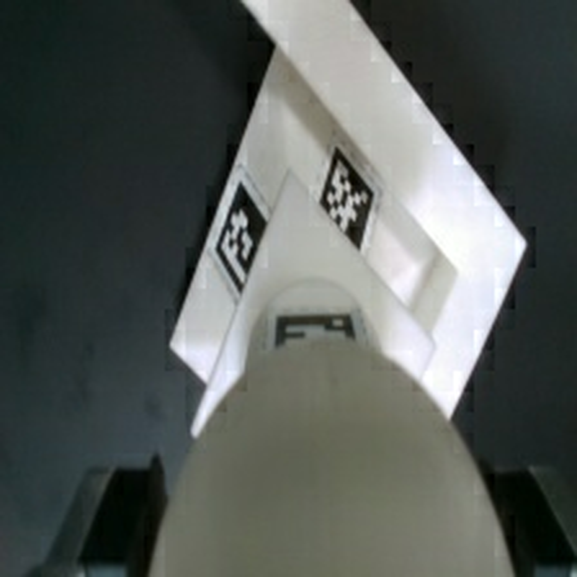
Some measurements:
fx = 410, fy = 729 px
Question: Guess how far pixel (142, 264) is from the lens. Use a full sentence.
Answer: From where the picture was taken, pixel (142, 264) is about 183 mm away.

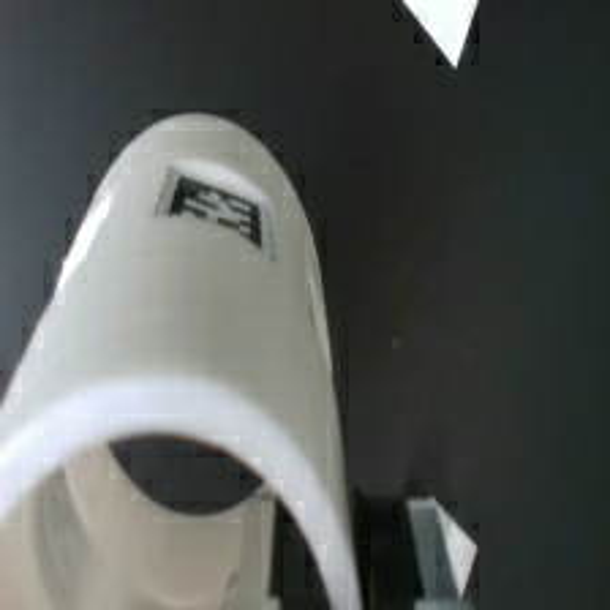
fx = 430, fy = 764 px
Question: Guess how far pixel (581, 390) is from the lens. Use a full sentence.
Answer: From where the picture was taken, pixel (581, 390) is about 323 mm away.

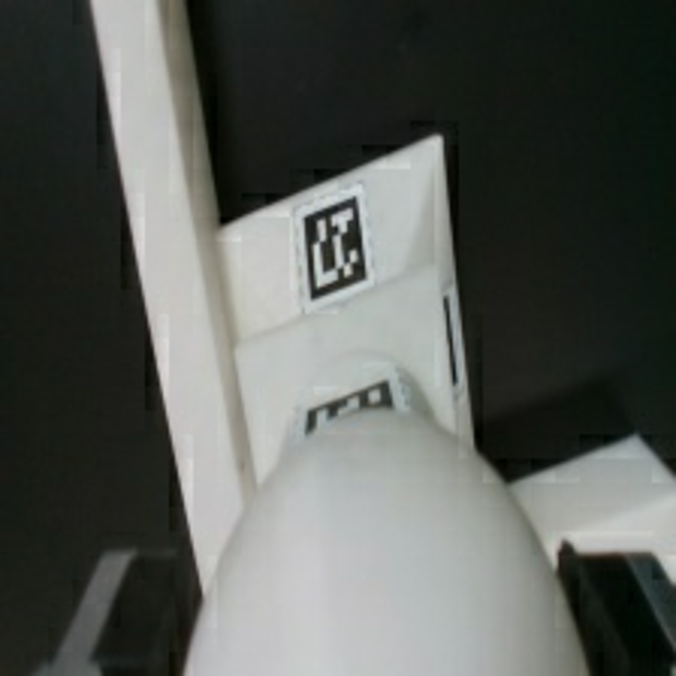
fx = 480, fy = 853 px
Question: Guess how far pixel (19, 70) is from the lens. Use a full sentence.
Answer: From where the picture was taken, pixel (19, 70) is about 181 mm away.

